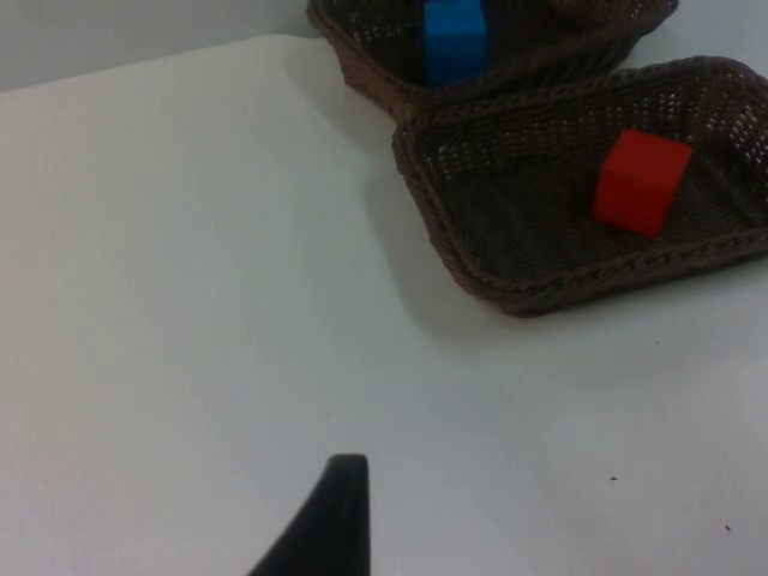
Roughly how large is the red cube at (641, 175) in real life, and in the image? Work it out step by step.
Actual size ≈ 6.8 cm
Endpoints: (624, 229), (655, 135)
Size in pixels = √((655 - 624)² + (229 - 135)²) = 99 px
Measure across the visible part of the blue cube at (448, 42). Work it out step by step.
Actual size ≈ 5.2 cm
Endpoints: (425, 43), (488, 41)
Size in pixels = √((488 - 425)² + (43 - 41)²) = 63 px
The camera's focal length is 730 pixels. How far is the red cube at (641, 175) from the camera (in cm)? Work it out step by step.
Distance from the camera = focal length · actual size / size in pixels = 730 · 6.8 / 99 = 50.1 cm
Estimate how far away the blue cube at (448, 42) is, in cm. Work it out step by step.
Distance from the camera = focal length · actual size / size in pixels = 730 · 5.2 / 63 = 60.3 cm
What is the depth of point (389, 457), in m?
0.441
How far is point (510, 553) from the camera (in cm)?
40.2
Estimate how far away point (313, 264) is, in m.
0.544
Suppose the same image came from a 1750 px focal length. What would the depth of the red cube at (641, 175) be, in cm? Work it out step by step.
Distance from the camera = focal length · actual size / size in pixels = 1750 · 6.8 / 99 = 120.2 cm
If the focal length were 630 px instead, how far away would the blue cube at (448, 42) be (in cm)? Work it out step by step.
Distance from the camera = focal length · actual size / size in pixels = 630 · 5.2 / 63 = 52.0 cm
